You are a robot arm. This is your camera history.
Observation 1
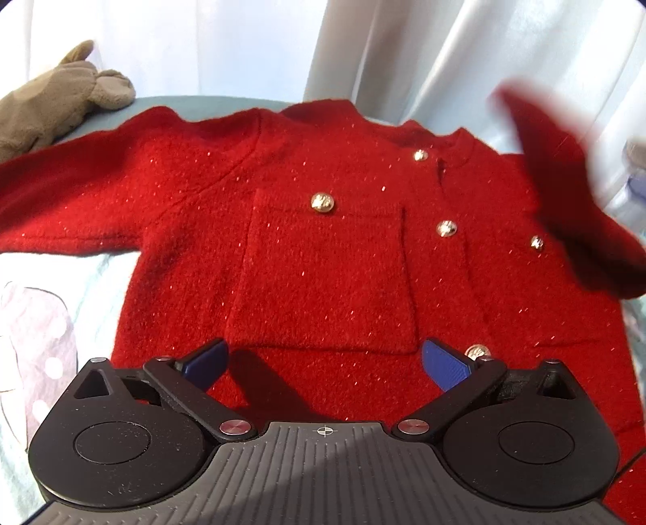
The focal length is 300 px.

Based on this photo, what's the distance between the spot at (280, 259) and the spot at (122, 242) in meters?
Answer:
0.119 m
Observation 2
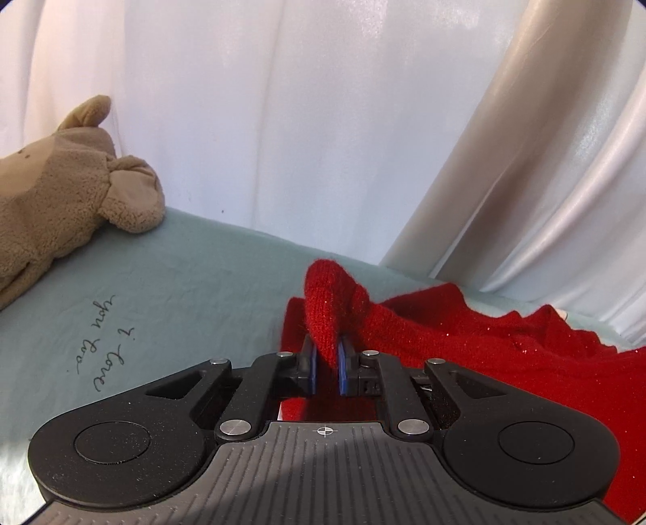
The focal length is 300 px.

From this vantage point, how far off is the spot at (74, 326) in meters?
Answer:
0.189 m
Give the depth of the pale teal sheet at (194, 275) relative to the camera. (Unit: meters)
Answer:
0.260 m
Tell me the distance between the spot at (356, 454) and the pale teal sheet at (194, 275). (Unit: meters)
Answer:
0.245 m
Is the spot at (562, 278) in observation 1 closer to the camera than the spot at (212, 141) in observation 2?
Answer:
Yes
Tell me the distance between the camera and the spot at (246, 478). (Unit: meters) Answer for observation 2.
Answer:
0.045 m
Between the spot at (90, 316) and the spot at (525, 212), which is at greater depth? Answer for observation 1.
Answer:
The spot at (525, 212)
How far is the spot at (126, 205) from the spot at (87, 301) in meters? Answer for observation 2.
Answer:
0.104 m
